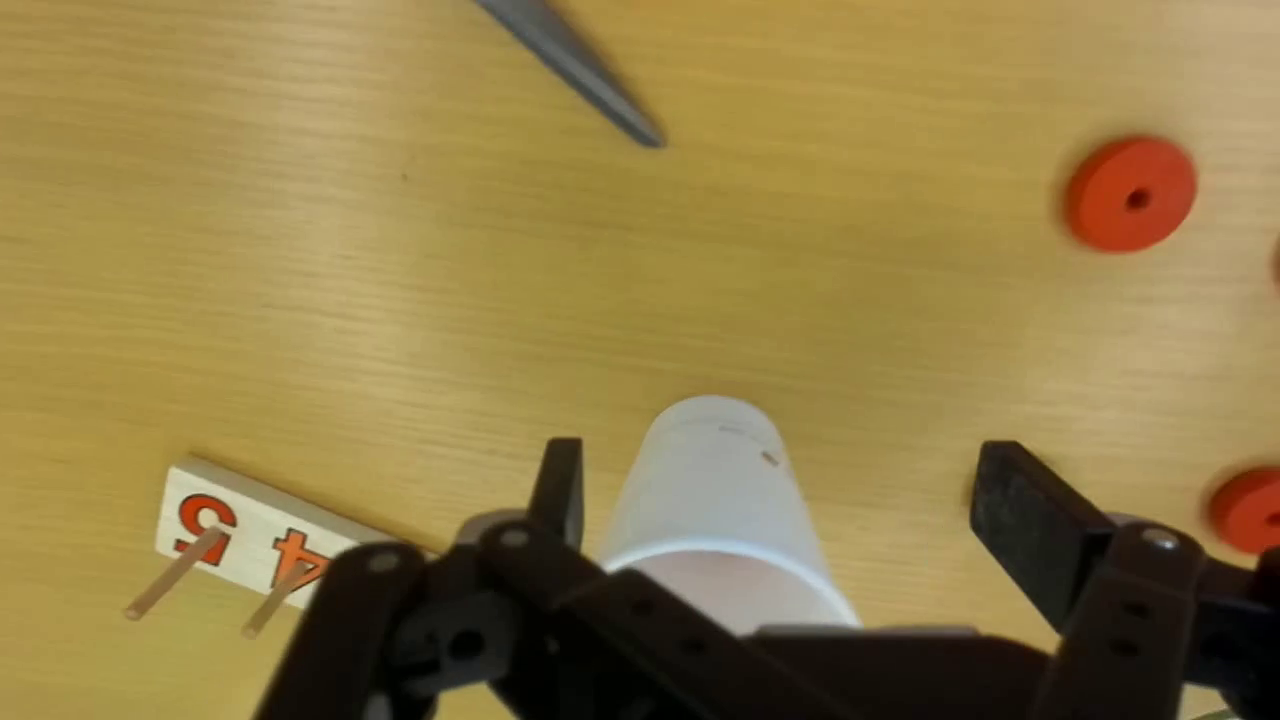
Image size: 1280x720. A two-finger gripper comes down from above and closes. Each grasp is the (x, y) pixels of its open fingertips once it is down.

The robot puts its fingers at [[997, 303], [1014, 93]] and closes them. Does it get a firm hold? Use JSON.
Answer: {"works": false, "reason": "misses"}

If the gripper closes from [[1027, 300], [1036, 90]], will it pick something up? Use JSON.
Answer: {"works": false, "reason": "misses"}

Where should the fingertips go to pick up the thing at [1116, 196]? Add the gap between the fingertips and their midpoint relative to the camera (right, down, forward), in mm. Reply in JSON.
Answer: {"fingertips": [[1069, 272], [1186, 106]], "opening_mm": 60, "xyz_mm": [161, -57, 245]}

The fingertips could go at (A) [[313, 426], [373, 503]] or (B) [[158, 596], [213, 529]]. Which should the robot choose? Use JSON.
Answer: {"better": "B", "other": "misses"}

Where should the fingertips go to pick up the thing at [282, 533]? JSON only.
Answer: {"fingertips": [[144, 546], [312, 598]]}

